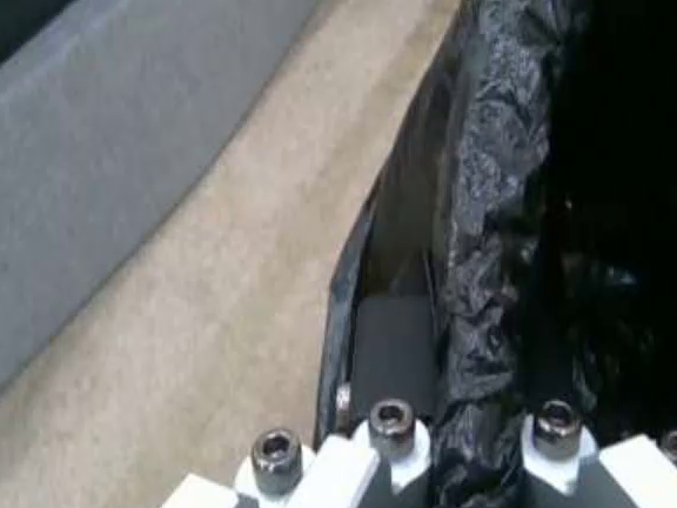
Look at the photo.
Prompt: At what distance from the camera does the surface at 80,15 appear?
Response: 52.3 cm

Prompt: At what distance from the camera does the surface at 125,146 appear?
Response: 57.8 cm

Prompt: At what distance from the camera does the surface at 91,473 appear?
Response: 49.1 cm

